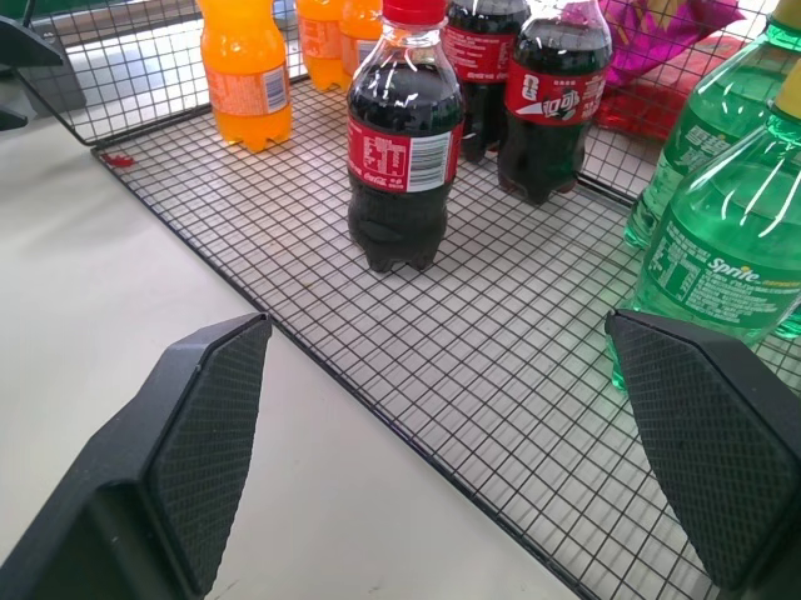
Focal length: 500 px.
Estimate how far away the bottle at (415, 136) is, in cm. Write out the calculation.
Actual span ~ 5.9 cm
Edges: (348, 136), (461, 136)
Apparent span = 461 - 348 = 113 px
Distance from the camera = focal length * actual span / apparent span = 500 * 5.9 / 113 = 26.1 cm
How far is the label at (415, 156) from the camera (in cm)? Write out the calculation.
Actual span ~ 5.8 cm
Edges: (349, 153), (456, 159)
Apparent span = sqrt((456 - 349)**2 + (159 - 153)**2) = 107 px
Distance from the camera = focal length * actual span / apparent span = 500 * 5.8 / 107 = 27.1 cm
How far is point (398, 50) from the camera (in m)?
0.24
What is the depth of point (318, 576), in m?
0.19
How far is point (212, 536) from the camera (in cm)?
6.9
